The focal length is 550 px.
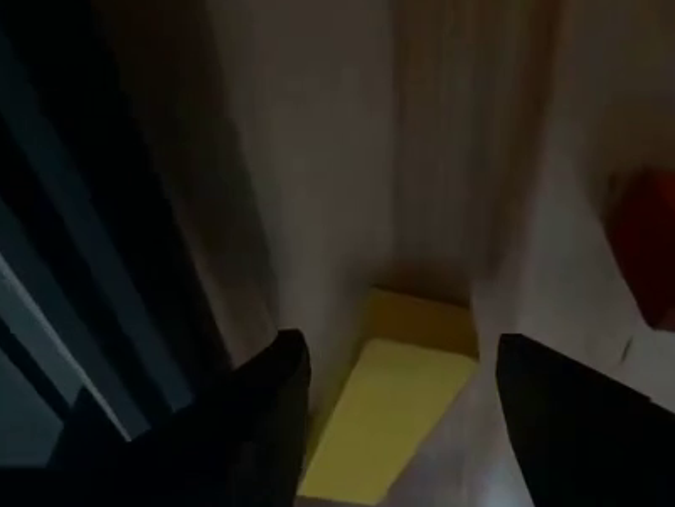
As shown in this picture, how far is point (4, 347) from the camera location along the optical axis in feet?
5.154

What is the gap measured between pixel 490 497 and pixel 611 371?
0.244ft

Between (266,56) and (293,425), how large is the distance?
0.057 meters

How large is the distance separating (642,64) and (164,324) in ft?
0.308

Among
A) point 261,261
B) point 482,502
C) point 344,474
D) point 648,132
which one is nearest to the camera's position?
point 648,132

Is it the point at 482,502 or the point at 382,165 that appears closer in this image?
the point at 382,165

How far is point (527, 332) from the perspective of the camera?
0.400 ft

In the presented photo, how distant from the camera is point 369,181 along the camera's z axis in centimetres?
9.7

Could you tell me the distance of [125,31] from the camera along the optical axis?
0.269ft

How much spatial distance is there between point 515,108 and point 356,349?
0.054 m

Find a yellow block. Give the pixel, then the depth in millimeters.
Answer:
(386, 398), 114 millimeters

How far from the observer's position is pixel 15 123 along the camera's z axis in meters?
0.076

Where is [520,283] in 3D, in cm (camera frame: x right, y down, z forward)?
(3.8, 0.6, 11.2)

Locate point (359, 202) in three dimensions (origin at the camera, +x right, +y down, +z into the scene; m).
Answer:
(0.004, -0.009, 0.100)

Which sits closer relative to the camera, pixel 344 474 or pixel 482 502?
pixel 344 474

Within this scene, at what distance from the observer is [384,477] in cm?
13.5

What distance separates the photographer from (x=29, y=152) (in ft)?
0.258

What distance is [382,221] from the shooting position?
0.338ft
